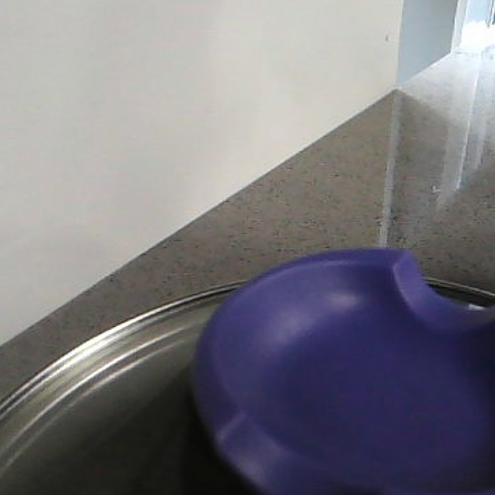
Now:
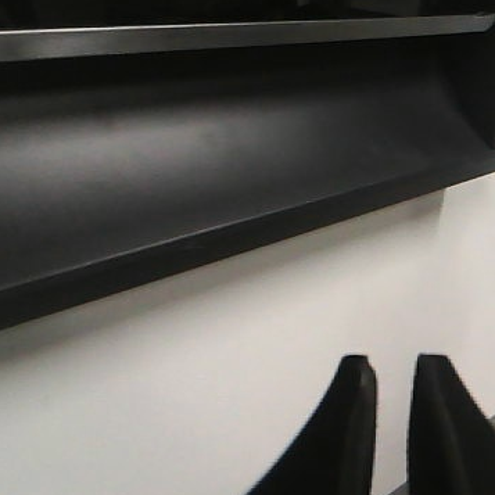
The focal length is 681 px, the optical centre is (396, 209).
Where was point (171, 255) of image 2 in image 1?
out of view
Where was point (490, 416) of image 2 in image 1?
[208, 208]
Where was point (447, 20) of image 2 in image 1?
out of view
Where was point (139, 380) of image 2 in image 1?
out of view
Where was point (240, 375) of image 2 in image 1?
out of view
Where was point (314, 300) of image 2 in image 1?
out of view
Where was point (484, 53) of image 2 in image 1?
out of view
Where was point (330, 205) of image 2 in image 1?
out of view
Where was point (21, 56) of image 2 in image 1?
out of view
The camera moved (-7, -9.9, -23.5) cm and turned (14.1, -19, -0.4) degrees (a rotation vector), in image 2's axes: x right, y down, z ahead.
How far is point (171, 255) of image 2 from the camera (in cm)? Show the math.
Match in image 1: out of view, so can't triangulate
Depth ≈ 35.7 cm
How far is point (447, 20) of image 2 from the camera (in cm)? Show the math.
Match in image 1: out of view, so can't triangulate
Depth ≈ 47.1 cm
